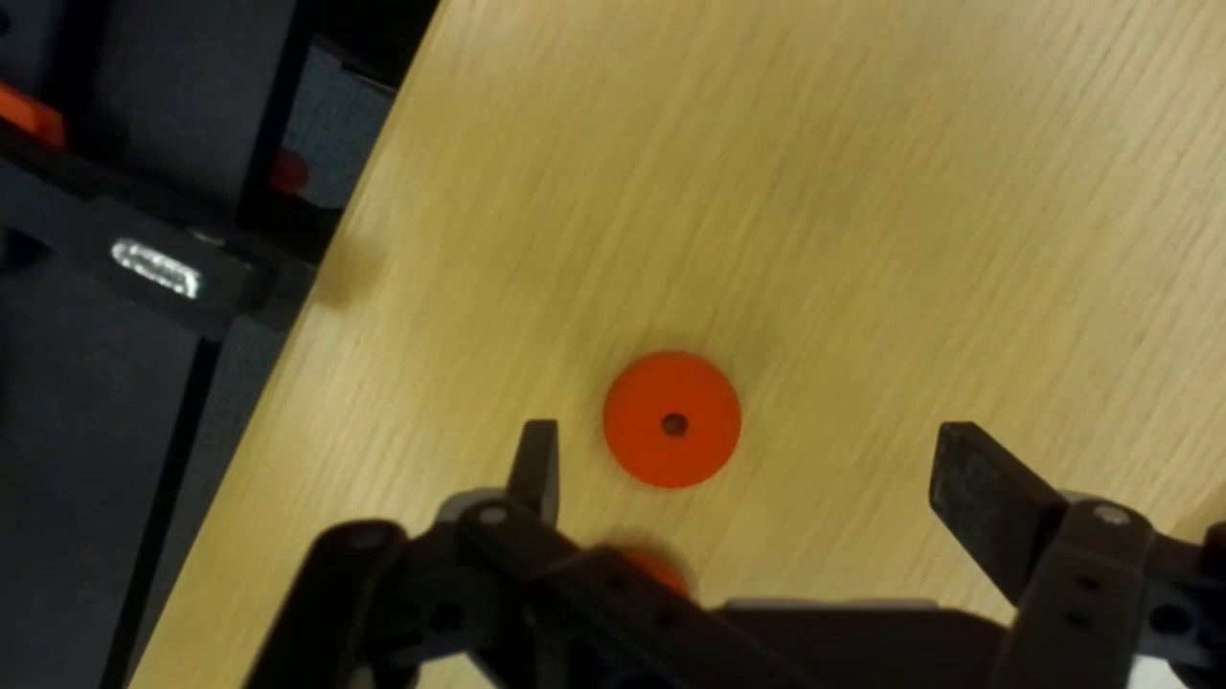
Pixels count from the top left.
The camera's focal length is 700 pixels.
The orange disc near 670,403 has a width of 4 centimetres.
